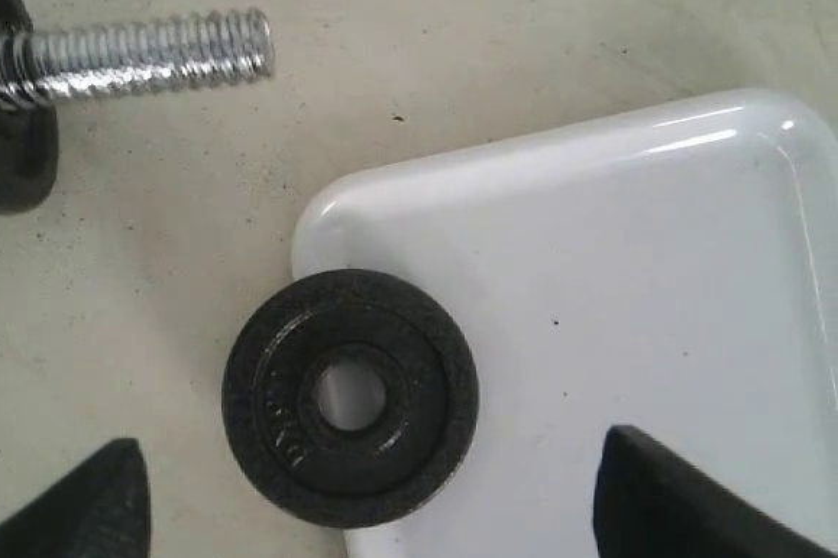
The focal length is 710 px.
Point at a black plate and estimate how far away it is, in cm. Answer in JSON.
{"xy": [349, 398], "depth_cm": 25.9}
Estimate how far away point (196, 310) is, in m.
0.278
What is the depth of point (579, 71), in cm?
26.5
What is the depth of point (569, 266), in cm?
26.6
